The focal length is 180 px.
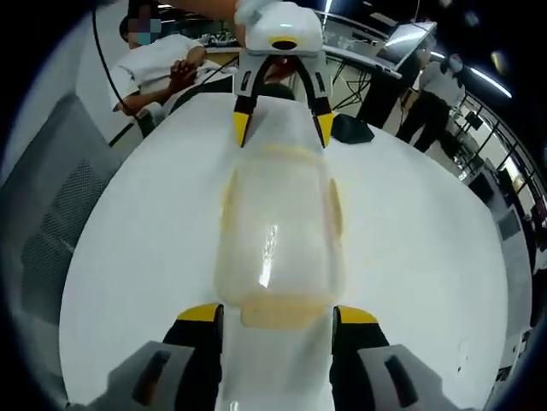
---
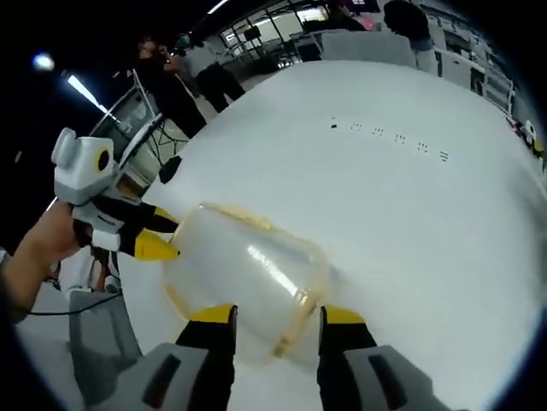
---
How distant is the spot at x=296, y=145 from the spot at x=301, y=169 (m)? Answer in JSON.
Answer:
{"estimate_m": 0.067}
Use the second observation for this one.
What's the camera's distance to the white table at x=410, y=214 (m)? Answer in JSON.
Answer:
{"estimate_m": 0.168}
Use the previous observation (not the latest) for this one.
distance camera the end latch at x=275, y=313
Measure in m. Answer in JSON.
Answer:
{"estimate_m": 0.130}
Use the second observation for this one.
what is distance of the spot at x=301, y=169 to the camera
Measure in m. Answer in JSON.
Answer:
{"estimate_m": 0.265}
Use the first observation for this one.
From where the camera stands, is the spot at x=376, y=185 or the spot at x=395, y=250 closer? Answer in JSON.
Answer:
{"estimate": "spot at x=395, y=250"}
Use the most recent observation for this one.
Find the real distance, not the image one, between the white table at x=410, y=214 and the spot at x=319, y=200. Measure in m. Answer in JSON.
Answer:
{"estimate_m": 0.120}
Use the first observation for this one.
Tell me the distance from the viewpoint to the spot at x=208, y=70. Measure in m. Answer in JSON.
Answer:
{"estimate_m": 0.554}
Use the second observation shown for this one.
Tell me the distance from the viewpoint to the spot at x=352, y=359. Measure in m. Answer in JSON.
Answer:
{"estimate_m": 0.046}
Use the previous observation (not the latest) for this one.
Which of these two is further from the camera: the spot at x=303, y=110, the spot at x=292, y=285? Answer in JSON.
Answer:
{"estimate": "spot at x=303, y=110"}
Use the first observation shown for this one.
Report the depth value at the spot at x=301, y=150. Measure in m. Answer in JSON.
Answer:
{"estimate_m": 0.238}
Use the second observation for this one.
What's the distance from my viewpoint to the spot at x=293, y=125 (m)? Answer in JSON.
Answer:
{"estimate_m": 0.340}
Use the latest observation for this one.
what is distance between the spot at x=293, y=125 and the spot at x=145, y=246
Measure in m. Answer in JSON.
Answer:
{"estimate_m": 0.340}
